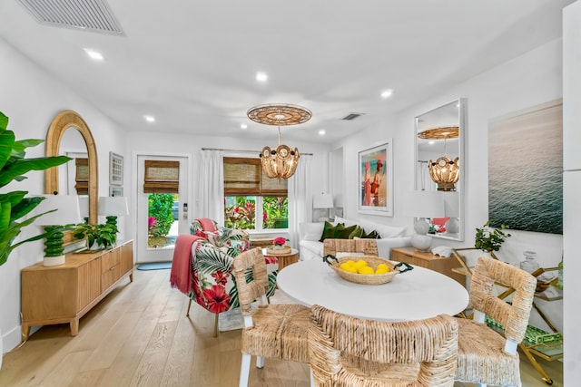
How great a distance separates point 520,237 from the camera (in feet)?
8.18

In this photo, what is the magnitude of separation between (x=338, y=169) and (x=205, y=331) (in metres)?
4.45

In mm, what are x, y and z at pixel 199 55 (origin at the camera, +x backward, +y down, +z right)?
(-2504, -1216, -804)

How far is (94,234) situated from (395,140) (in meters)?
4.11

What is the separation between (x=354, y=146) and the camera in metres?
5.45

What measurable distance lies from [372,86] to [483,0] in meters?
1.42

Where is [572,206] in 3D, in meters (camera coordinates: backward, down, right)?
(-1.50, 0.07, 1.49)

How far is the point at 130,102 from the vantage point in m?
3.74

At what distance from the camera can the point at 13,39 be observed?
2246 millimetres

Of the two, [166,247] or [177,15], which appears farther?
[166,247]

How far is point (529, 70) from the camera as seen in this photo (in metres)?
2.42

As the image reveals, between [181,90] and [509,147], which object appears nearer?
[509,147]

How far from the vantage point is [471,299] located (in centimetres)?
173

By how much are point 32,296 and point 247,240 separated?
8.77 feet

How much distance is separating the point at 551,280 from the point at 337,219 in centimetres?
351

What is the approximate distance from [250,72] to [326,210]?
4.15 m

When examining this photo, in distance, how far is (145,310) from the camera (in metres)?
3.19

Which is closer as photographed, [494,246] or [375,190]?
[494,246]

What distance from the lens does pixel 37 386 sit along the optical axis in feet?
6.29

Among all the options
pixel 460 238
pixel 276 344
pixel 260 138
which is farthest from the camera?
pixel 260 138

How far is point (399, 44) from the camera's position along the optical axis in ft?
7.62

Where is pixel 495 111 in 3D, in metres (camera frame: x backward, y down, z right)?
(-2.71, -0.78, 1.96)

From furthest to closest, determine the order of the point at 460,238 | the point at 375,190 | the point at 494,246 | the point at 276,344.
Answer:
the point at 375,190
the point at 460,238
the point at 494,246
the point at 276,344
